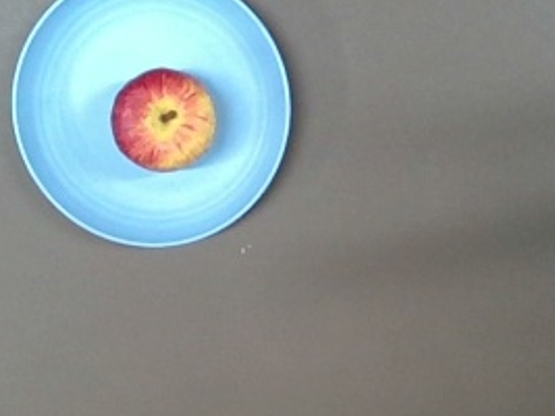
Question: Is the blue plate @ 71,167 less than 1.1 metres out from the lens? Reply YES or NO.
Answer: YES

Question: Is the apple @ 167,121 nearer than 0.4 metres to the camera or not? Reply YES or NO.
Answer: NO

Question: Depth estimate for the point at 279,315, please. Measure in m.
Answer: 0.627 metres

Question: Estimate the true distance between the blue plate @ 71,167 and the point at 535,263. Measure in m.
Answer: 0.358 metres

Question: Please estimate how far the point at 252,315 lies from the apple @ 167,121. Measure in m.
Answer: 0.176 metres

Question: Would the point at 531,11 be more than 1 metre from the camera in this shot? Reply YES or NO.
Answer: NO

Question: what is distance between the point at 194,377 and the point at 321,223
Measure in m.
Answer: 0.159 metres

